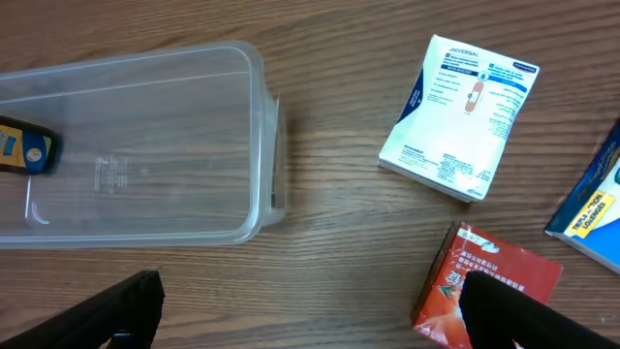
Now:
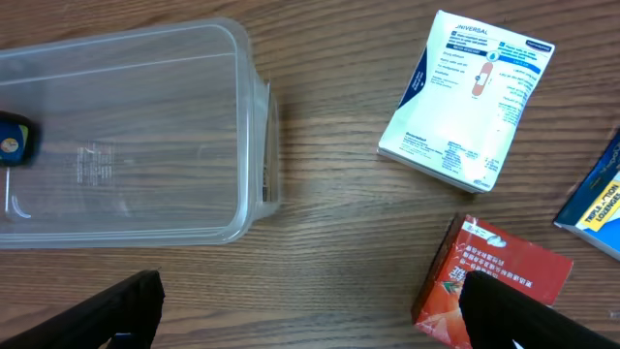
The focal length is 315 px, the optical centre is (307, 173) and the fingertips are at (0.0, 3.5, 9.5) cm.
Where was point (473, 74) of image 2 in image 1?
[465, 92]
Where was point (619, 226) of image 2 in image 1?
[604, 233]
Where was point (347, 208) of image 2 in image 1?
[349, 217]
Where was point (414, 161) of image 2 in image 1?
[412, 171]
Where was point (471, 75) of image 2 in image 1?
[464, 93]
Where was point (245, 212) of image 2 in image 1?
[256, 216]
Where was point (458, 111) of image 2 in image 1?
[452, 125]
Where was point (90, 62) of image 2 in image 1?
[111, 79]
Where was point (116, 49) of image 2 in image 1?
[139, 68]
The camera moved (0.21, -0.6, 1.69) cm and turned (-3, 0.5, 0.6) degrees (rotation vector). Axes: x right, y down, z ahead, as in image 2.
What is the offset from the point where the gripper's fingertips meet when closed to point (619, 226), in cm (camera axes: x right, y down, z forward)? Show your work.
Match in image 1: (604, 233)
Lens distortion: small
Without the rotation = (604, 233) rotated by (3, -0.5, -0.6) degrees = (597, 213)
Parallax in x = 597 − 619 = -22 px
Pixels from centre = 597 − 307 = 290 px
Depth = (focal length × move right − pixels from centre × move ahead) / parallax = (315 × 0.21 − 290 × 1.69) / (-22) = (66.15 − 490.1) / (-22) = -423.95 / (-22) = 19.3 cm
Right of the camera ≈ 19.3 cm
Down from the camera ≈ 3.3 cm
Offset = (right, down, depth) − fingertips = (19.3, 3.3, 19.3) − (0.0, 3.5, 9.5) = (19.3, -0.2, 9.8) cm
Between the fingers? no
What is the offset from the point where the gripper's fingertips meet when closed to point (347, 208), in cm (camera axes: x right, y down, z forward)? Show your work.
Match in image 1: (349, 217)
Lens distortion: small
Without the rotation = (349, 217) rotated by (3, -0.5, -0.6) degrees = (346, 200)
Parallax in y = 200 − 208 = -8 px, too small to triangulate
Depth ≈ 26.0 cm
Right of the camera = (x − centre x) × depth / focal length = (347 − 307) × 26.0 / 315 = 3.3 cm
Down from the camera = (y − centre y) × depth / focal length = (208 − 173) × 26.0 / 315 = 2.9 cm
Offset = (right, down, depth) − fingertips = (3.3, 2.9, 26.0) − (0.0, 3.5, 9.5) = (3.3, -0.6, 16.5) cm
Between the fingers? no
